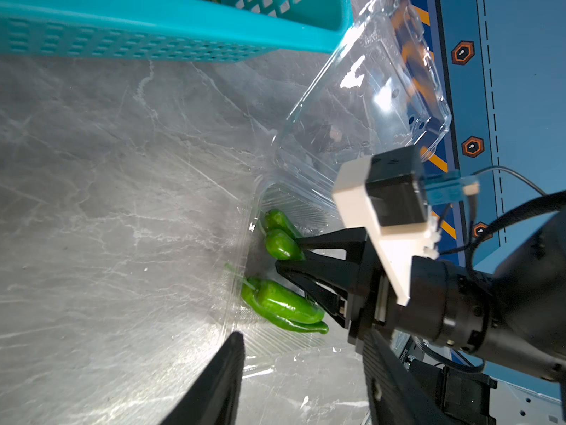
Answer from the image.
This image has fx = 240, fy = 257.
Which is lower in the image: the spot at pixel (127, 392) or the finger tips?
In the image, the spot at pixel (127, 392) appears lower than the finger tips.
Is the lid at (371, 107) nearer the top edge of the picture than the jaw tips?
Yes.
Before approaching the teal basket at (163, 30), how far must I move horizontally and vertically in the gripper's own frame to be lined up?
You'd move 5.1cm to the left and 10.3cm up.
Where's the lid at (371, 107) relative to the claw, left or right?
Easy: right.
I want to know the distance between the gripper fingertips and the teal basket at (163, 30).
Something like 12.1cm.
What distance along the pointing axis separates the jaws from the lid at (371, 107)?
38.9cm in the pointing direction.
